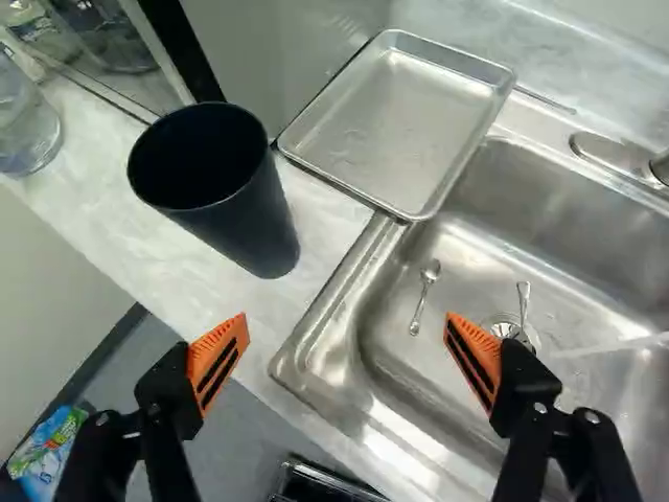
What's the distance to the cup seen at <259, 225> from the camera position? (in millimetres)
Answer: about 188 millimeters
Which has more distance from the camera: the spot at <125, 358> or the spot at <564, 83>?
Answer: the spot at <125, 358>
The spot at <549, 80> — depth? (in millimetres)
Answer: about 383 millimeters
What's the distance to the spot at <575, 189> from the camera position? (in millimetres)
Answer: about 371 millimeters
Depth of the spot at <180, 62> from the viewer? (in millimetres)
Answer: about 195 millimeters
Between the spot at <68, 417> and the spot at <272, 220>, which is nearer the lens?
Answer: the spot at <272, 220>
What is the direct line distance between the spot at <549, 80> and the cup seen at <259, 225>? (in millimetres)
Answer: about 507 millimeters
